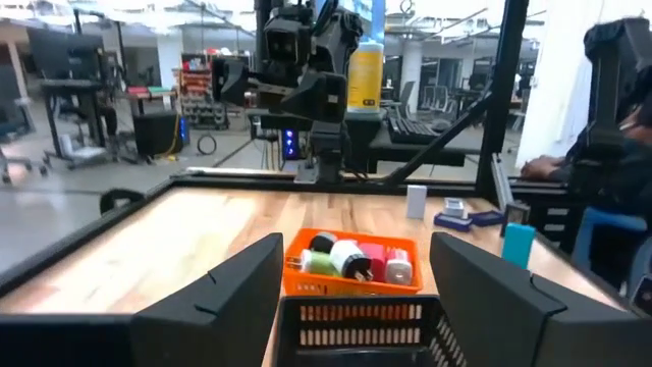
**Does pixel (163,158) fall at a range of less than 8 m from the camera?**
yes

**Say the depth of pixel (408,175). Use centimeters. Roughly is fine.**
75 cm

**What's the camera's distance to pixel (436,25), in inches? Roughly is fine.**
150 in

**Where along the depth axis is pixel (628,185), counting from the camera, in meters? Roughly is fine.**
0.74 m

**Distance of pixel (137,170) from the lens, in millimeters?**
3671 mm

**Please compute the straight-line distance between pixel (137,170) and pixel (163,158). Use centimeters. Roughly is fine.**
44 cm

